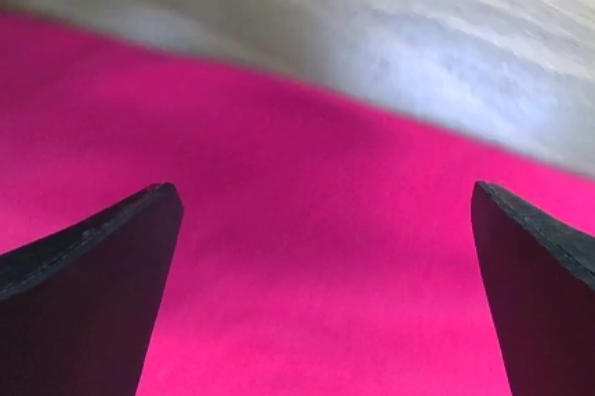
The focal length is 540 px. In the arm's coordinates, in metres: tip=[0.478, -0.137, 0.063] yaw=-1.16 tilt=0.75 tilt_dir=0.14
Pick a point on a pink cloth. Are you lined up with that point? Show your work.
Pink cloth: at (325, 327)
Spot straight below the gripper: (302, 164)
Gap right in the image ≈ 0.005 m
Gap up in the image ≈ -0.054 m
Image right, in the arm's axes = (cos(yaw), sin(yaw)) = (cos(-1.16), sin(-1.16)) = (0.399, -0.917)
Image up, in the arm's axes = (-sin(yaw), cos(yaw)) = (0.917, 0.399)
Move = gap right × image right + gap up × image up = 0.005 × (0.399, -0.917) + (-0.054) × (0.917, 0.399) = (-0.048, -0.026) m
Goal = tip + move = (0.478, -0.137) + (-0.048, -0.026) = (0.430, -0.163) m
Distance to move = √((-0.048)² + (-0.026)²) = 0.055 m
Lined up (within 0.02 m)? 0.055 ≥ 0.02, so no
